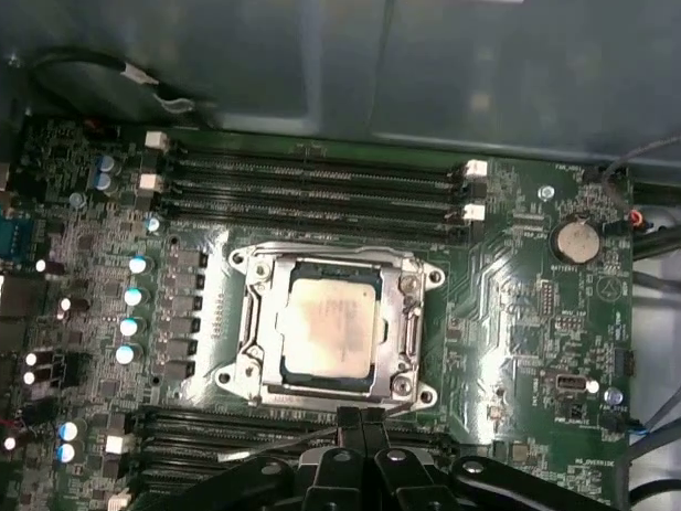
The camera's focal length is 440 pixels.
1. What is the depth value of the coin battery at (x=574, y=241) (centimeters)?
20.7 centimeters
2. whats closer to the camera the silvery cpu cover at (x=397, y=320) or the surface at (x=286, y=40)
the surface at (x=286, y=40)
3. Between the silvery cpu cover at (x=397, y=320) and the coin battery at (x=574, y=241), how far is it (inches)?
3.6 inches
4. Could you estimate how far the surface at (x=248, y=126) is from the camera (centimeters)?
21.5 centimeters
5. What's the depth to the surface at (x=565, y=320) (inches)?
8.2 inches
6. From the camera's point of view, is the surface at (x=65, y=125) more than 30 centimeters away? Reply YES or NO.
NO
